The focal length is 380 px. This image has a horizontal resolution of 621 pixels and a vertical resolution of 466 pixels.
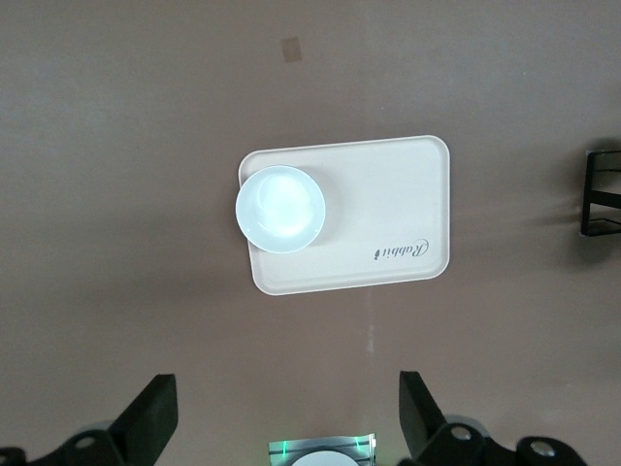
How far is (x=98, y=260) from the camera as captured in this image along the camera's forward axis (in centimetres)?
56.2

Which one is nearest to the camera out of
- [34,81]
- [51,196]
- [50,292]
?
[34,81]

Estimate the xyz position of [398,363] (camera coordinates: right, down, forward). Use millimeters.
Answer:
(144, 214, 637)

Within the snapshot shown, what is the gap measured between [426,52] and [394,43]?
0.154 ft

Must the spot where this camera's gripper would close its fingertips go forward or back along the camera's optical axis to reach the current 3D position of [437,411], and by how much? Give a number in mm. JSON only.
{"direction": "back", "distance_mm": 47}

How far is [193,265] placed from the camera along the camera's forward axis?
573 millimetres

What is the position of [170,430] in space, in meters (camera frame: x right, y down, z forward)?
(-0.055, 0.074, 0.144)

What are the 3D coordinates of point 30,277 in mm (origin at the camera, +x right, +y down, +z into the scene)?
(-427, 60, 562)

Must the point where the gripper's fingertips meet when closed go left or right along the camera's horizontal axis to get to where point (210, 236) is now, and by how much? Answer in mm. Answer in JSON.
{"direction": "left", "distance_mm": 144}

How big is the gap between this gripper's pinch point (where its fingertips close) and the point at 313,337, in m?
0.462

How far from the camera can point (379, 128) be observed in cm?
53.7

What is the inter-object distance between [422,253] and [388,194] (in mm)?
110

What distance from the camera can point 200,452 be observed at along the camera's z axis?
25.95 inches

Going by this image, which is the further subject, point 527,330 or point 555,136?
point 527,330

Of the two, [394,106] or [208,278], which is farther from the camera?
[208,278]

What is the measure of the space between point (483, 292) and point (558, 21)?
1.327 ft

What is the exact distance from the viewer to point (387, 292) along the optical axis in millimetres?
603

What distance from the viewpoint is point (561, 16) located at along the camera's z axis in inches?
20.22

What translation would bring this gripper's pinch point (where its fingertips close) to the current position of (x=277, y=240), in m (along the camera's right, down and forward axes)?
(-0.040, -0.058, 0.374)

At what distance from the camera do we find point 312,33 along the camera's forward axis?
501 millimetres

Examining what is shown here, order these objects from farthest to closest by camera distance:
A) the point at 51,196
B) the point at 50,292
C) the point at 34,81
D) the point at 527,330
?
1. the point at 527,330
2. the point at 50,292
3. the point at 51,196
4. the point at 34,81

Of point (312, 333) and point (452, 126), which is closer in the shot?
point (452, 126)

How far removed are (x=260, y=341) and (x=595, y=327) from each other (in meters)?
0.572

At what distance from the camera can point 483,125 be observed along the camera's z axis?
0.545 metres

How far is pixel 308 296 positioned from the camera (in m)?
0.596

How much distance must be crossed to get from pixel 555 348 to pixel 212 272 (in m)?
0.597

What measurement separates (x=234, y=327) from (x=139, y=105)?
1.167 ft
